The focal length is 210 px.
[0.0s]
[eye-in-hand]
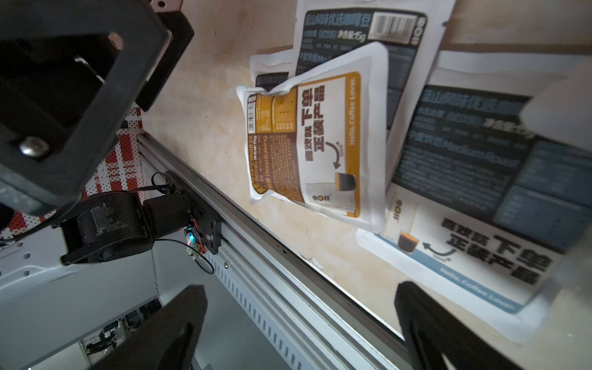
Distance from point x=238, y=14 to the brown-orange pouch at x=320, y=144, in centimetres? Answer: 17.4 cm
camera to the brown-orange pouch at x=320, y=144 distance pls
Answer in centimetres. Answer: 13.4 cm
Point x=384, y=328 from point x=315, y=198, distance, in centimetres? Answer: 12.2 cm
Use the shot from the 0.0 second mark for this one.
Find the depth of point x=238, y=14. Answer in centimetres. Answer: 21.1 cm
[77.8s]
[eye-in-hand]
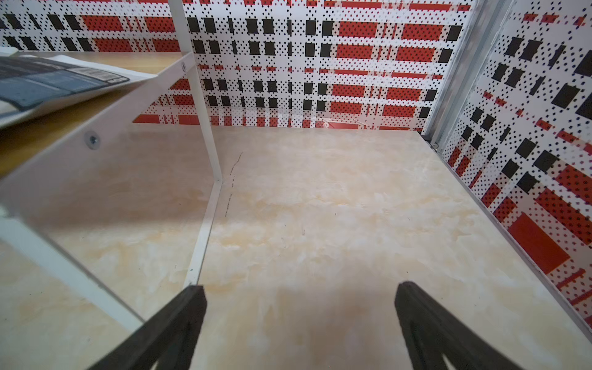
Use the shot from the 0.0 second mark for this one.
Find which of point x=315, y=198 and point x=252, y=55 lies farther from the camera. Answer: point x=252, y=55
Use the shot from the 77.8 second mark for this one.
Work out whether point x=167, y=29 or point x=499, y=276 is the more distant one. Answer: point x=167, y=29
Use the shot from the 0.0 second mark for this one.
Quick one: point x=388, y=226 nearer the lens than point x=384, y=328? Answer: yep
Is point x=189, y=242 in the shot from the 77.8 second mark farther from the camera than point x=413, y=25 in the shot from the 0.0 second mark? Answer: yep
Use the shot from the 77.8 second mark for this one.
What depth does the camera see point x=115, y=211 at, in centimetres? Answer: 27.5 cm
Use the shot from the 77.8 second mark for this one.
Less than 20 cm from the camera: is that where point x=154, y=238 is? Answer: nope
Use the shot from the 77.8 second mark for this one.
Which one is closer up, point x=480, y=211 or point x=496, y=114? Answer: point x=480, y=211
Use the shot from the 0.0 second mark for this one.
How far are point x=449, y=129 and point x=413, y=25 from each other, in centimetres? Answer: 5.4 cm
